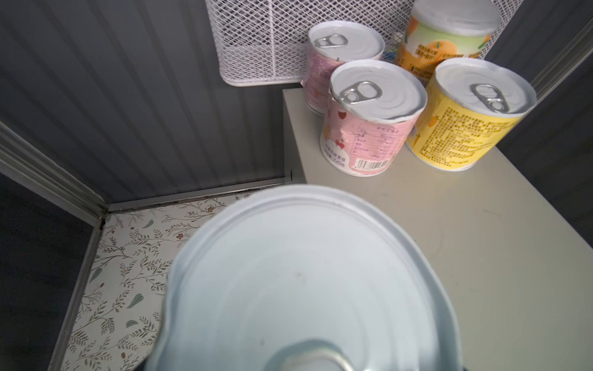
1. Width of the pink can at (377, 99) greater than 1.5 inches? (Y/N)
Y
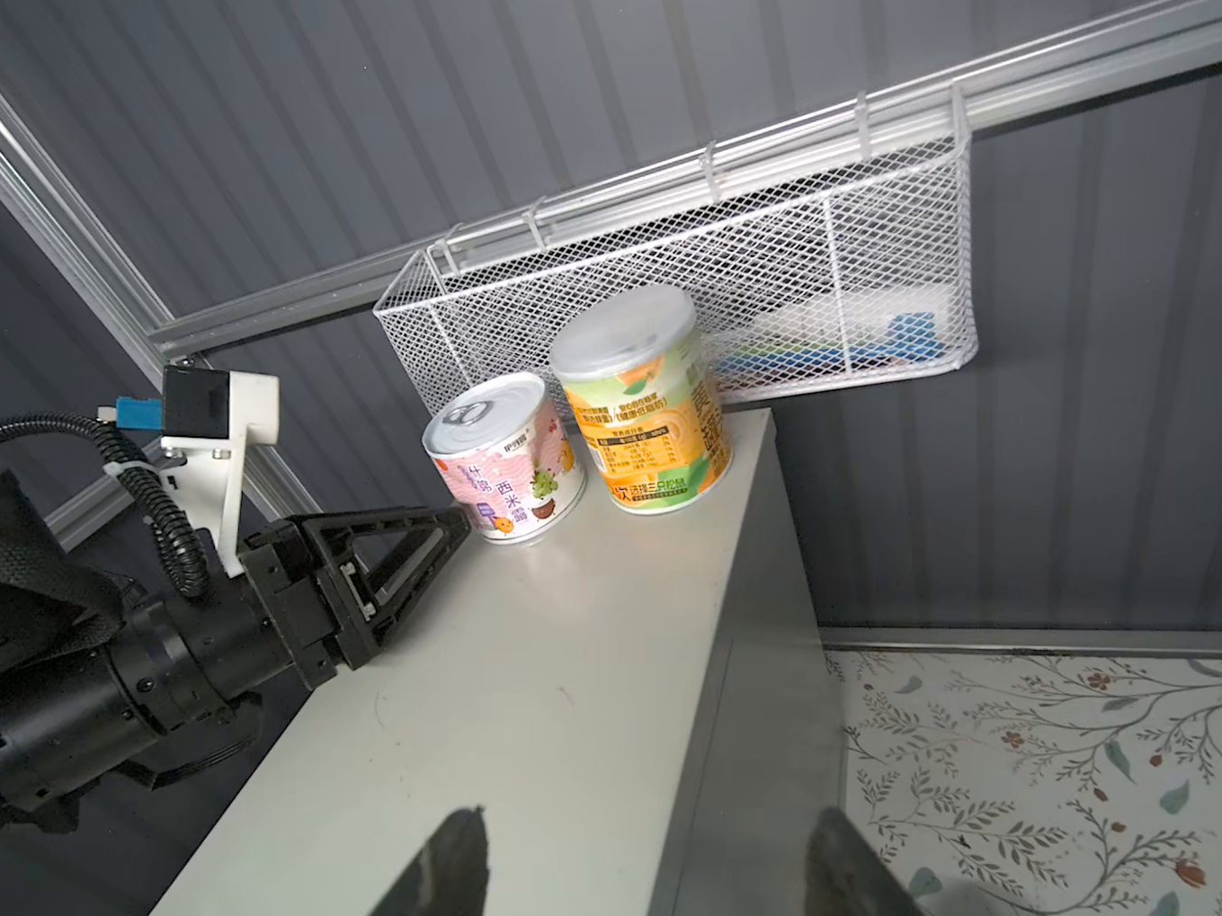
2. Width of the yellow can at (627, 356) greater than 2.1 inches? (Y/N)
Y
